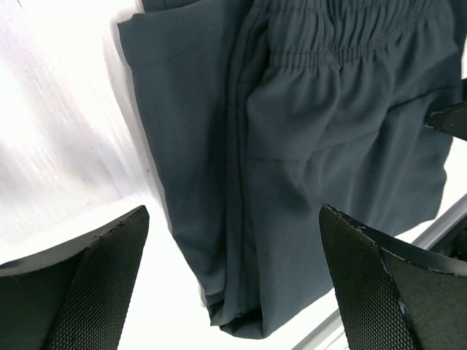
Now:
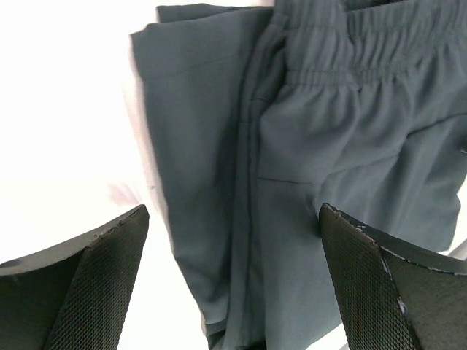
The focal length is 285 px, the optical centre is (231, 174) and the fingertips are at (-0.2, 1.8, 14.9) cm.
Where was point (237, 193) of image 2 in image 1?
[228, 173]
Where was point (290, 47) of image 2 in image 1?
[271, 31]
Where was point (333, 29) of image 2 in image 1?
[311, 11]
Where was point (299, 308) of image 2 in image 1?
[291, 276]
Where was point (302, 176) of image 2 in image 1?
[288, 155]
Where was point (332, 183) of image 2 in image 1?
[317, 160]
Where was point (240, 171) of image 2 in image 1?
[230, 153]
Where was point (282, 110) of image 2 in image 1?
[267, 92]
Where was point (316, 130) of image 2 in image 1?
[299, 110]
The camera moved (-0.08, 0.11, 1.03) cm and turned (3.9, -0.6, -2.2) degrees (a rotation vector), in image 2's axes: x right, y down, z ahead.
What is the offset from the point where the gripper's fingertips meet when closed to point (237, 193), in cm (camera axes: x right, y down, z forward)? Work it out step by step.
Same point in image 1: (228, 173)
Lens distortion: small
Without the rotation = (228, 173) rotated by (-3.9, 0.6, 2.2) degrees = (231, 192)
Parallax in x = 231 - 237 = -6 px, too small to triangulate
Depth ≈ 15.5 cm
Right of the camera = (x - centre x) · depth / focal length = (237 - 231) · 15.5 / 285 = 0.3 cm
Down from the camera = (y - centre y) · depth / focal length = (193 - 174) · 15.5 / 285 = 1.0 cm
Offset = (right, down, depth) - fingertips = (0.3, 1.0, 15.5) - (-0.2, 1.8, 14.9) = (0.5, -0.8, 0.6) cm
If I closed now, would that point be between the fingertips? maybe
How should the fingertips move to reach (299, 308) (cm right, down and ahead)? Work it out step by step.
Same point in image 1: (291, 276)
Lens distortion: small
Without the rotation = (291, 276) rotated by (-3.9, 0.6, 2.2) degrees = (291, 301)
Parallax in x = 291 - 299 = -8 px, too small to triangulate
Depth ≈ 14.9 cm
Right of the camera ≈ 3.7 cm
Down from the camera ≈ 7.1 cm
Offset = (right, down, depth) - fingertips = (3.7, 7.1, 14.9) - (-0.2, 1.8, 14.9) = (3.9, 5.3, 0.0) cm
If I closed now, would that point be between the fingertips? no
